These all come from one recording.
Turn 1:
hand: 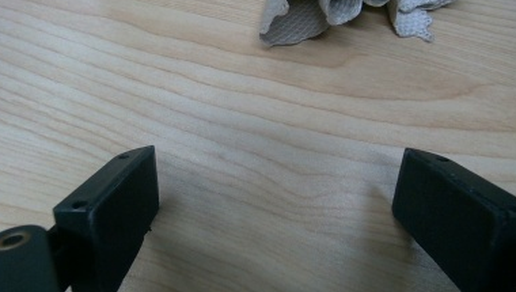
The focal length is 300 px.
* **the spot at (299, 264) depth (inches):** 3.6
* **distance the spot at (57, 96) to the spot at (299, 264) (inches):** 4.6
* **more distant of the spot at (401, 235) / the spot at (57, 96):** spot at (57, 96)
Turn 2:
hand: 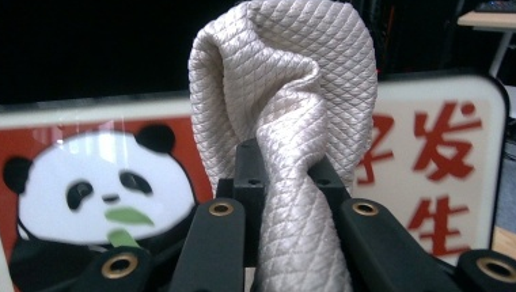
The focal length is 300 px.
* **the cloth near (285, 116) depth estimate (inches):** 3.7
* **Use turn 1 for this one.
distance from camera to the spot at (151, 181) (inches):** 3.3
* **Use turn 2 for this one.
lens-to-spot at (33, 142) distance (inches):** 6.0
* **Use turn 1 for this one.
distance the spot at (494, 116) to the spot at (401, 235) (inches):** 2.6
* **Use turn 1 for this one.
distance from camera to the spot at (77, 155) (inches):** 4.3
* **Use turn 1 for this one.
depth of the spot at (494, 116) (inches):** 4.7
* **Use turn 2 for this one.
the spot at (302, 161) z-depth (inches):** 3.3
